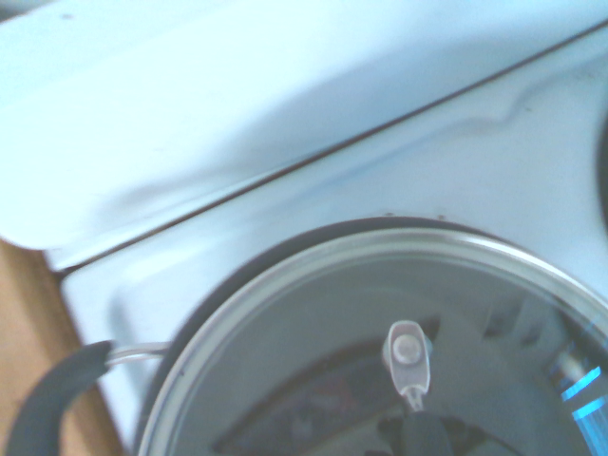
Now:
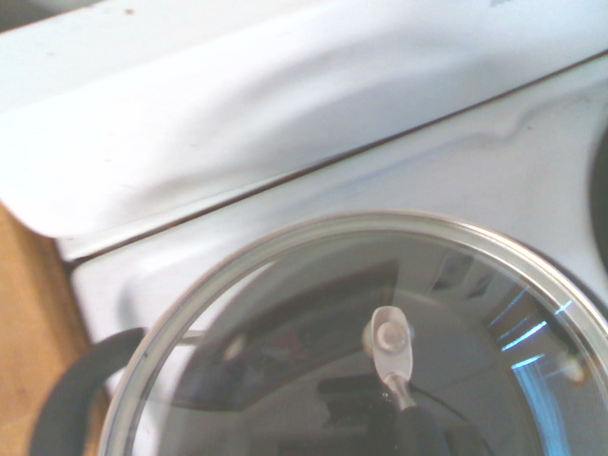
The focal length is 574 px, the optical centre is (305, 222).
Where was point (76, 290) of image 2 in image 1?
[67, 300]
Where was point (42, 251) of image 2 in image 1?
[31, 262]
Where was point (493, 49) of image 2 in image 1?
[474, 30]
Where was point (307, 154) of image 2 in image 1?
[287, 152]
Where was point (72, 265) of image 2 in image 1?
[62, 275]
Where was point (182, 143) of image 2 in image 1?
[149, 150]
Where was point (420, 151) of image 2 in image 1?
[409, 141]
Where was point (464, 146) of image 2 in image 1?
[456, 133]
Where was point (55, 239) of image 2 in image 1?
[43, 251]
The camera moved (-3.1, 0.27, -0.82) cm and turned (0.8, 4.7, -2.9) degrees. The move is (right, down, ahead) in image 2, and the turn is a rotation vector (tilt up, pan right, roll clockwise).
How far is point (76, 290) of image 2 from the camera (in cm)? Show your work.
Same point in image 1: (67, 300)
Lens distortion: small
With the camera's turn undone = (67, 300) rotated by (-0.8, -4.7, 2.9) degrees = (5, 298)
Parallax in x = 5 - 76 = -71 px
Pixels from centre = 5 - 305 = -300 px
Depth = (focal length * move right - pixels from centre * move ahead) / parallax = (574 * (-3.1) - (-300) * (-0.82)) / (-71) = (-1779.4 - 246) / (-71) = -2025.4 / (-71) = 28.5 cm
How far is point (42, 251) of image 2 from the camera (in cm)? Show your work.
Same point in image 1: (31, 262)
Lens distortion: small
With the camera's turn undone = (31, 262) rotated by (-0.8, -4.7, 2.9) degrees = (-32, 256)
Parallax in x = -32 - 42 = -74 px
Pixels from centre = -32 - 305 = -337 px
Depth = (focal length * move right - pixels from centre * move ahead) / parallax = (574 * (-3.1) - (-337) * (-0.82)) / (-74) = (-1779.4 - 276.34) / (-74) = -2055.74 / (-74) = 27.8 cm
